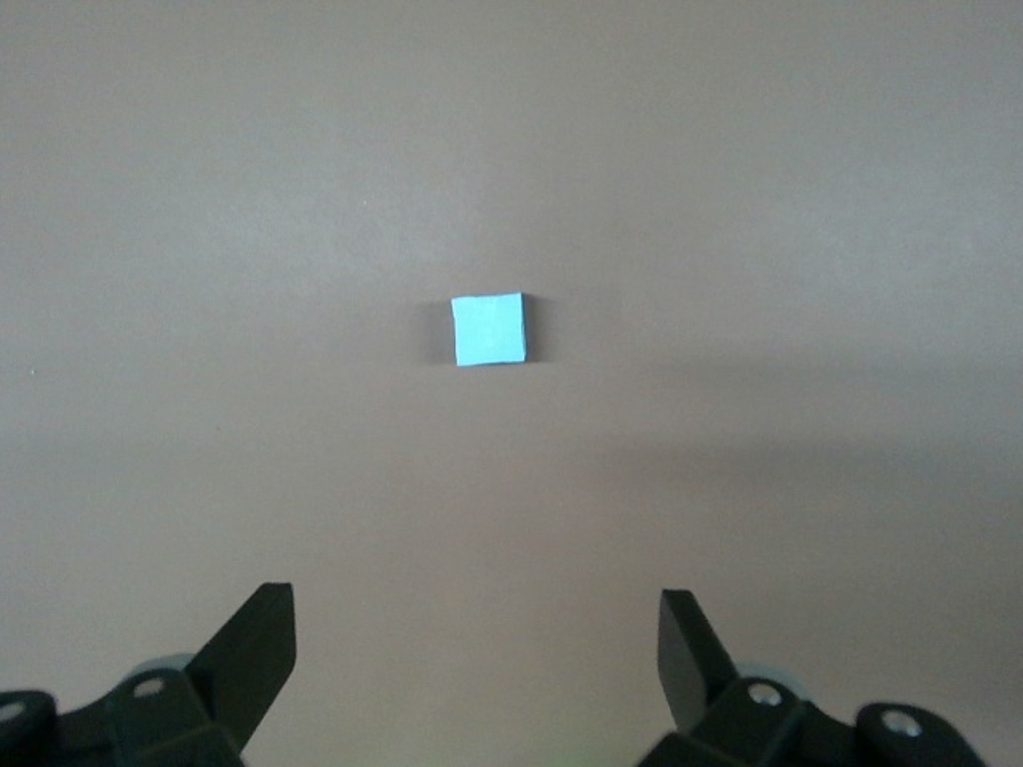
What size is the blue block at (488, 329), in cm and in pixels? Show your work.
Actual size ≈ 6.0 cm
Endpoints: (455, 331), (523, 327)
Size in pixels = sqrt((523 - 455)^2 + (331 - 327)^2) = 68 px
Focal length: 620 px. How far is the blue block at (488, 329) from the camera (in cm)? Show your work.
Distance from the camera = focal length * actual size / size in pixels = 620 * 6.0 / 68 = 54.7 cm
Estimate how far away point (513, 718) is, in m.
0.654
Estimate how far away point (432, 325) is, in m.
0.599
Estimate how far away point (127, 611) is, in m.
0.657
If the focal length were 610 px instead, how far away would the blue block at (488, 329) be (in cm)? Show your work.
Distance from the camera = focal length * actual size / size in pixels = 610 * 6.0 / 68 = 53.8 cm
